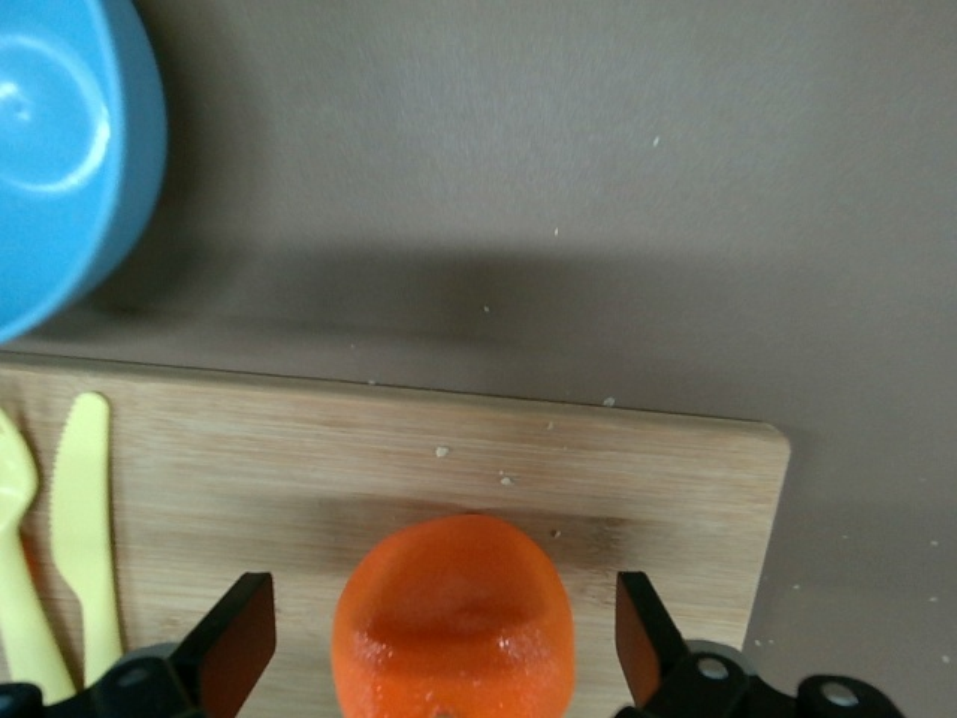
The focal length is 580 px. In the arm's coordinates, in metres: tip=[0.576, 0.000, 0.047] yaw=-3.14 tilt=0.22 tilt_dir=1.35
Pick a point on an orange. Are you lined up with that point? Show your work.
Orange: at (453, 620)
Spot straight below the gripper: (446, 584)
Offset right in the image ≈ 0.003 m
Offset up in the image ≈ 0.000 m
Image right, in the arm's axes = (cos(yaw), sin(yaw)) = (cos(-3.14), sin(-3.14)) = (-1.000, -0.002)
Image up, in the arm's axes = (-sin(yaw), cos(yaw)) = (0.002, -1.000)
Move = offset right · image right + offset up · image up = 0.003 · (-1.000, -0.002) + 0.000 · (0.002, -1.000) = (-0.003, 0.000) m
New position = tip + move = (0.576, 0.000) + (-0.003, 0.000) = (0.573, 0.000) m
Distance to move = √((-0.003)² + 0.000²) = 0.003 m
Lined up (within 0.02 m)? 0.003 < 0.02, so yes
